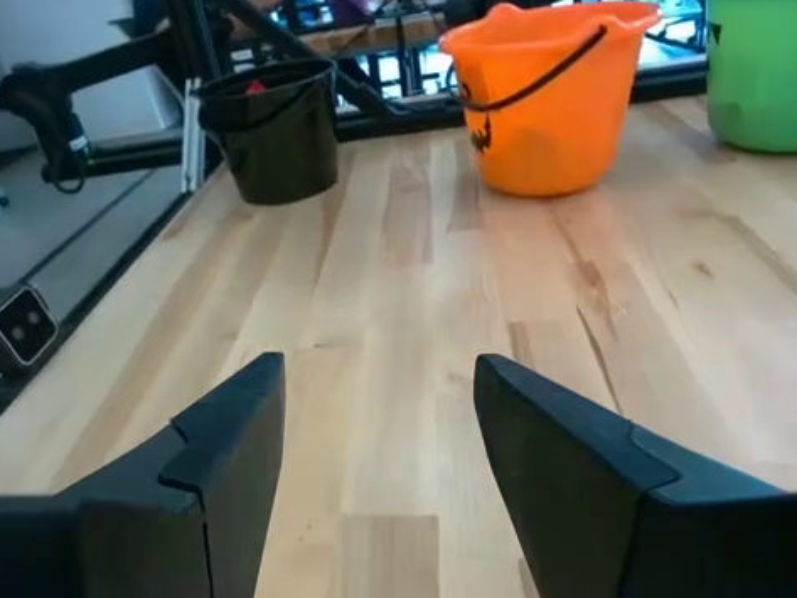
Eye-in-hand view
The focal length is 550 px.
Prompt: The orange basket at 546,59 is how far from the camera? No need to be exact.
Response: 15 inches

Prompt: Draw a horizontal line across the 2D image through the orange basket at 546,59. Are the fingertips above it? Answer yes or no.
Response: no

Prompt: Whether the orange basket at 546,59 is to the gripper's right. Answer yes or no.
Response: yes

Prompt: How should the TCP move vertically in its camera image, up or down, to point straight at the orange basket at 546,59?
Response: up

